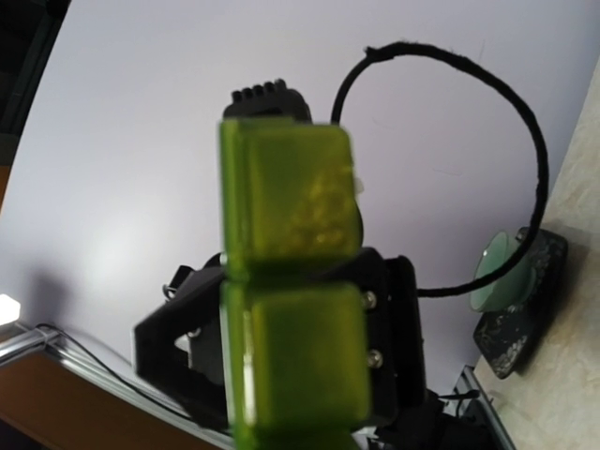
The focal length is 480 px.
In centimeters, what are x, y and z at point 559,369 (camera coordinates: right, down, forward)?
(28.6, 15.7, 46.8)

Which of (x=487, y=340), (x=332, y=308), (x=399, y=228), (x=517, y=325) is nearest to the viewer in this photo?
(x=332, y=308)

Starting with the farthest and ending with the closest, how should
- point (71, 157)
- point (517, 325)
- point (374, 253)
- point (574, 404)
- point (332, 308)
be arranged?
point (71, 157)
point (517, 325)
point (574, 404)
point (374, 253)
point (332, 308)

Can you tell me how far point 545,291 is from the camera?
55.7 cm

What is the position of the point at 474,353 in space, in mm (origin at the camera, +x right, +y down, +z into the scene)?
(306, 220, 774)

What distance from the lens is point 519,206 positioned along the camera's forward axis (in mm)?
741

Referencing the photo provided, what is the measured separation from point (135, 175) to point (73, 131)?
15.6cm

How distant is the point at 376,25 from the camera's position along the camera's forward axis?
0.76m

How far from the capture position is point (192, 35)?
80.0 cm

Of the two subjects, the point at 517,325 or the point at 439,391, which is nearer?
the point at 517,325

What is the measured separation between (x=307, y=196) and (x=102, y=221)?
2.782ft

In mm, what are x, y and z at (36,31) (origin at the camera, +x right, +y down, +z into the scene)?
(-1401, -1047, 2289)

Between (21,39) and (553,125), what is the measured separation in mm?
2626

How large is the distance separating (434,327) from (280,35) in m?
0.56

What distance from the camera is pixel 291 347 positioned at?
72mm

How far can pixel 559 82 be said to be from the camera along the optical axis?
721 millimetres

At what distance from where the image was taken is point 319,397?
0.232ft

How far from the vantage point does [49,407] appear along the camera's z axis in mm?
1358

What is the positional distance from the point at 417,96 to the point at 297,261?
74.4 cm

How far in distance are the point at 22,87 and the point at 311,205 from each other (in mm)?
2806

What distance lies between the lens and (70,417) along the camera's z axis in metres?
1.35

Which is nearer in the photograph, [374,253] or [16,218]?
[374,253]

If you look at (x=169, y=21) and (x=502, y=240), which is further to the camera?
(x=169, y=21)
